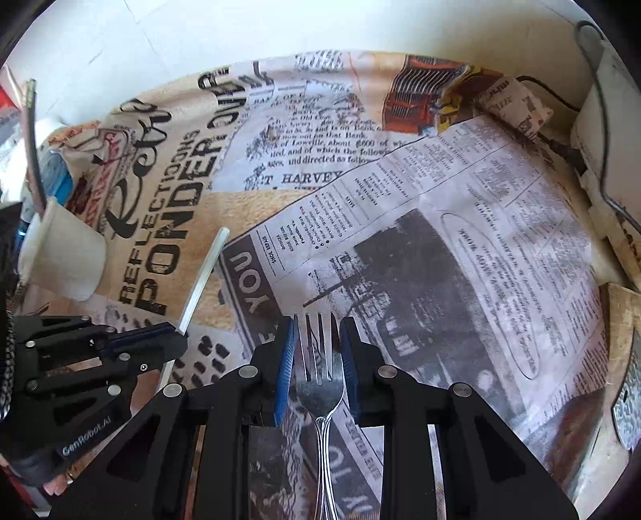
Operator: Looking at this photo, what's the depth of pixel <462, 285> (mm)? Return JSON.
Robot: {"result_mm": 133}
Operator: Is pixel <212, 263> less than 200 mm away from where the picture was taken? Return JSON.
Robot: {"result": true}
Operator: how far is pixel <462, 285> from pixel <436, 347> in real life
Give it in mm. Return JSON.
Robot: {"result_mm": 42}
Operator: Farther one, pixel <436, 347> or pixel <316, 203>? Return JSON.
Robot: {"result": "pixel <316, 203>"}
Operator: how far past pixel <319, 64> is pixel <397, 94>, depth-wise
Give it in mm. Return JSON.
Robot: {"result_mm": 27}
Operator: What is the depth value of pixel <526, 254> (mm)? Return JSON.
Robot: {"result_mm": 130}
Operator: Pixel <319, 64> is how far from pixel <316, 203> (mm)? Return JSON.
Robot: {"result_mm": 150}
Operator: How far would I have to move to get from pixel <397, 94> to pixel <212, 263> in a straight line (mm)? Return JSON.
Robot: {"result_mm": 248}
